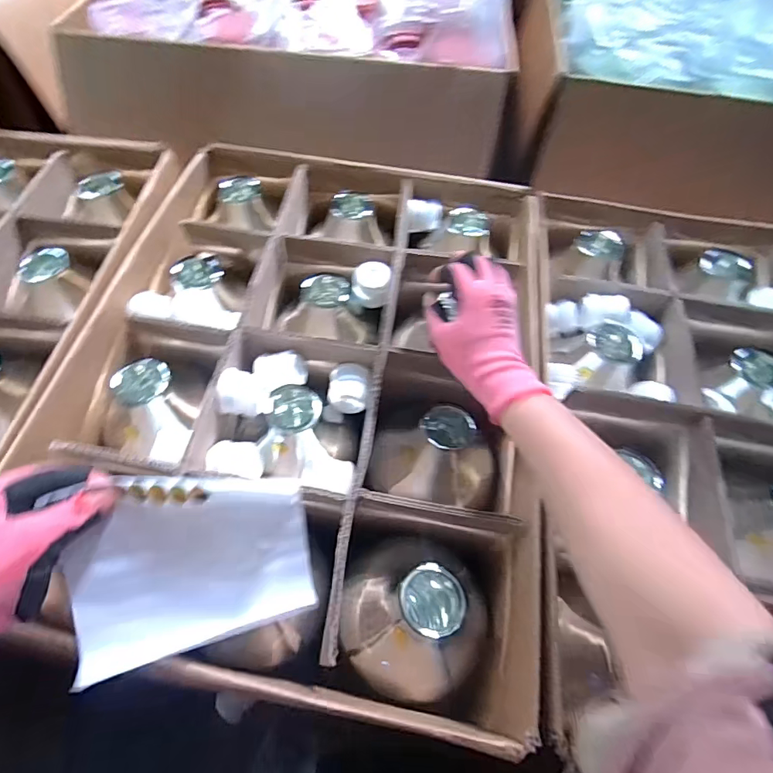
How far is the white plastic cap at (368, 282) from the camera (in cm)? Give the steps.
Edge pixels: (371, 260), (371, 309)
Real size ≈ 5.7 cm
Size in the image = 309 - 260 = 49 px
Focal length ≈ 450 px
Depth = focal length · real size / size in the image = 450 · 5.7 / 49 = 52.3 cm
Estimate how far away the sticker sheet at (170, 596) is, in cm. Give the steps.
Edge pixels: (55, 570), (313, 572)
Real size ≈ 17.7 cm
Size in the image = √((313 - 55)² + (572 - 570)²) = 258 px
Depth = focal length · real size / size in the image = 450 · 17.7 / 258 = 30.9 cm
